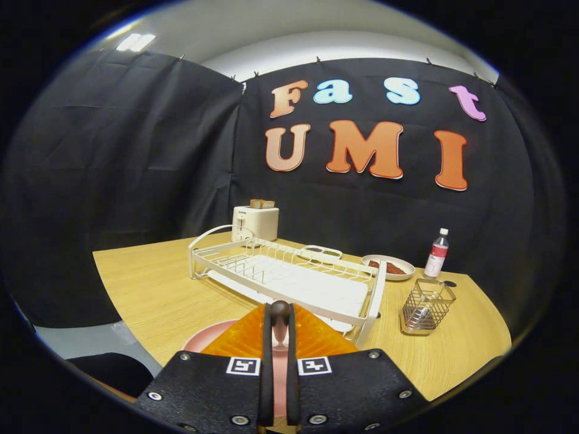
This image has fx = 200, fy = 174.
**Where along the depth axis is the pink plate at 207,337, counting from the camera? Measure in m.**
About 0.195 m.

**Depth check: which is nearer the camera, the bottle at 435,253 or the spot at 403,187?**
The bottle at 435,253 is in front.

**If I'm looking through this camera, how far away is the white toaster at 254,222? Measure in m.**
I'd say 0.670 m.

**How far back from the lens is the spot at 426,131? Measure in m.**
It's 0.616 m away.

